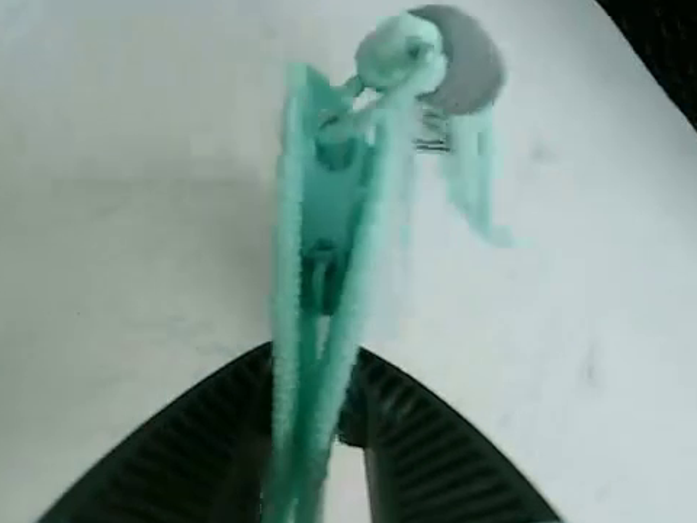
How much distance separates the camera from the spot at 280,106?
36 cm
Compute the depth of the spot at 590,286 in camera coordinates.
39 cm
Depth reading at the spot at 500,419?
36 cm
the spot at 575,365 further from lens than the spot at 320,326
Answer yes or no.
Yes
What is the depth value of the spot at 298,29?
37 cm
